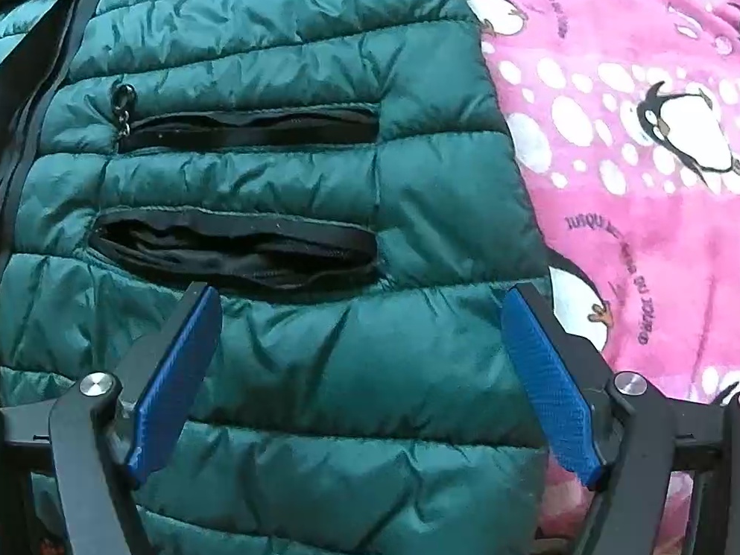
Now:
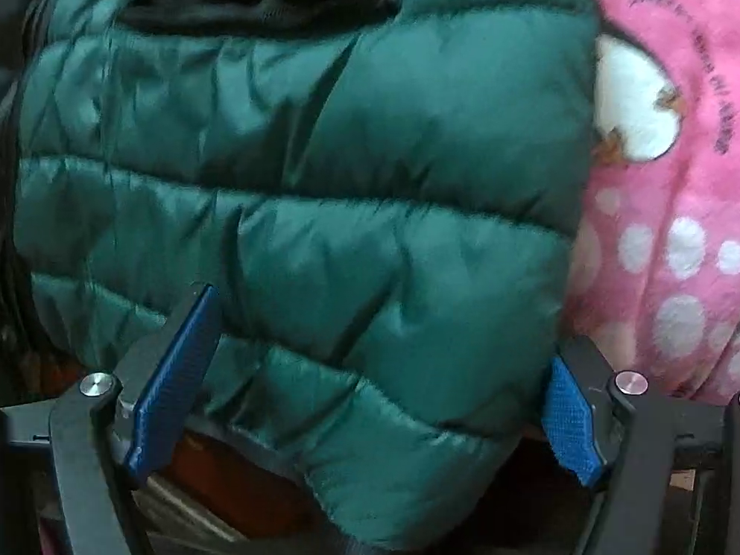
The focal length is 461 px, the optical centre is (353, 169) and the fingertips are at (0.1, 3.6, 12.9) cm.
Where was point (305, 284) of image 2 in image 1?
[325, 500]
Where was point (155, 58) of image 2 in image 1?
[148, 301]
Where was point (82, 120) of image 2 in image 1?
[68, 342]
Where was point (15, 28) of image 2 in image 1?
out of view
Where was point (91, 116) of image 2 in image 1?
[78, 341]
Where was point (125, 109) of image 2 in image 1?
[118, 341]
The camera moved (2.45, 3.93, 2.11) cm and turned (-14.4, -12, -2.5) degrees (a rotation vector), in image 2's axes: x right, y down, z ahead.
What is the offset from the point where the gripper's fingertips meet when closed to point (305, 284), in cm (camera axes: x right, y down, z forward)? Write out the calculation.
Same point in image 1: (325, 500)
Lens distortion: too large to triangulate
Estimated depth ≈ 10.8 cm
Right of the camera = (x - centre x) × depth / focal length = (305 - 353) × 10.8 / 461 = -1.1 cm
Down from the camera = (y - centre y) × depth / focal length = (284 - 169) × 10.8 / 461 = 2.7 cm
From the fingertips = (right, down, depth) - fingertips = (-1.1, 2.7, 10.8) - (0.1, 3.6, 12.9) = (-1.2, -0.9, -2.1) cm
Between the fingers? maybe
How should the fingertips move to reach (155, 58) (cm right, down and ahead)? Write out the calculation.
Same point in image 1: (148, 301)
Lens distortion: too large to triangulate
Estimated depth ≈ 13.4 cm
Right of the camera ≈ -6.3 cm
Down from the camera ≈ -3.5 cm
From the fingertips = (right, down, depth) - fingertips = (-6.3, -3.5, 13.4) - (0.1, 3.6, 12.9) = (-6.4, -7.1, 0.5) cm
Between the fingers? no
